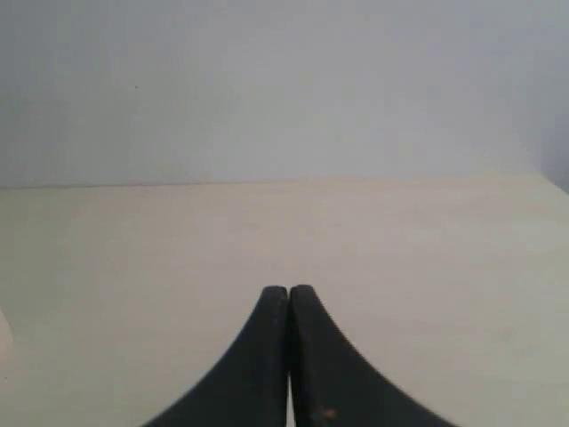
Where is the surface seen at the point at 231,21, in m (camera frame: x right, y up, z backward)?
(-0.072, 0.245, -0.615)

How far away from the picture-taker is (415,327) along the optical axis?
419 millimetres

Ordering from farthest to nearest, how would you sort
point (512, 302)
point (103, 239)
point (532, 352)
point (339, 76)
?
point (339, 76) → point (103, 239) → point (512, 302) → point (532, 352)

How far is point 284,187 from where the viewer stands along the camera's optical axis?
0.704 metres

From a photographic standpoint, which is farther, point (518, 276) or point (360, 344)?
point (518, 276)

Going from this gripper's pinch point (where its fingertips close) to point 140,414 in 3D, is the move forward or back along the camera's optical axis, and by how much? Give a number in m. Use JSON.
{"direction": "forward", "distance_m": 0.226}

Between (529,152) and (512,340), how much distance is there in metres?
0.405

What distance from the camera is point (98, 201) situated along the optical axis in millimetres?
677

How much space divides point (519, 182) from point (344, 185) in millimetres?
274

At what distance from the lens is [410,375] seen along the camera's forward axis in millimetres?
369

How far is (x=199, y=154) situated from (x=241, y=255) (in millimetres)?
242

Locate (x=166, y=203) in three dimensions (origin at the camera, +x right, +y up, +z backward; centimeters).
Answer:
(-17.7, -0.9, -66.7)

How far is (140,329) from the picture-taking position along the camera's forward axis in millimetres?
429

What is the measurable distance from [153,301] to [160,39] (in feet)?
1.226

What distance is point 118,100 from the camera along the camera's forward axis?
0.673 meters

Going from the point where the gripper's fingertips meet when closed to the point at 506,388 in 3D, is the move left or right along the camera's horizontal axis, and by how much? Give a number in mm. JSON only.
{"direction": "right", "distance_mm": 178}

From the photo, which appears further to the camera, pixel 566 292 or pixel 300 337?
pixel 566 292

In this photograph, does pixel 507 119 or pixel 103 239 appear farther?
pixel 507 119

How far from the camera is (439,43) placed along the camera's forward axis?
0.625 metres

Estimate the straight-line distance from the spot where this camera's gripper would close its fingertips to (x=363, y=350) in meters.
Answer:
0.301

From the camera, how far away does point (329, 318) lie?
94 mm

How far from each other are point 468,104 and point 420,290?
0.338 meters

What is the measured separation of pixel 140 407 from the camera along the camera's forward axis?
0.351m

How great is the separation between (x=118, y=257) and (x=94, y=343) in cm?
14.3

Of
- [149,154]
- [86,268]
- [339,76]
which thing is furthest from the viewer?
[149,154]

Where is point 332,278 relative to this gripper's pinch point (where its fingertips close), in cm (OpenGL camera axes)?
(5.3, -5.7, -36.9)

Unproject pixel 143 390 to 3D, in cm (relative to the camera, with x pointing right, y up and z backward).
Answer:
(-11.5, -16.0, -36.5)
